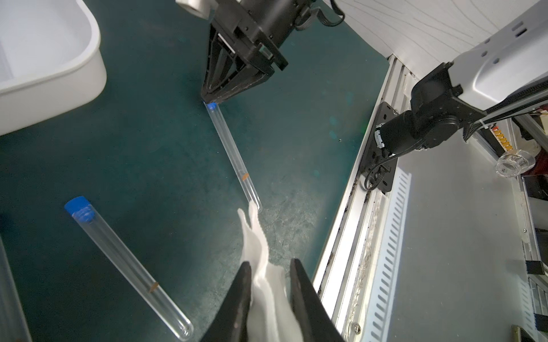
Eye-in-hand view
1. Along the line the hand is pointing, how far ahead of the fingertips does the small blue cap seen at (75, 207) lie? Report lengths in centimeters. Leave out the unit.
7.8
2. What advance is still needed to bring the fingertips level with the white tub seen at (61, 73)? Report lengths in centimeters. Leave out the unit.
11.1
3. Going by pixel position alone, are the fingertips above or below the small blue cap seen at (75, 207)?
Below
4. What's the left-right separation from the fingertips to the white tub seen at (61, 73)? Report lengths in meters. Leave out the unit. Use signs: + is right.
-0.172
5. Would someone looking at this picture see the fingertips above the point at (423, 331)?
Yes
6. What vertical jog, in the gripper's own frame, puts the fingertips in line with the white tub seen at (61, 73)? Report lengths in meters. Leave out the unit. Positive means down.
-0.080
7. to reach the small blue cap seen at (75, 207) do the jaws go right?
No
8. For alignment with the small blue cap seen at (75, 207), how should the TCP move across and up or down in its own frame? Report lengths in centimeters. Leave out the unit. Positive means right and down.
-17.9, 2.4
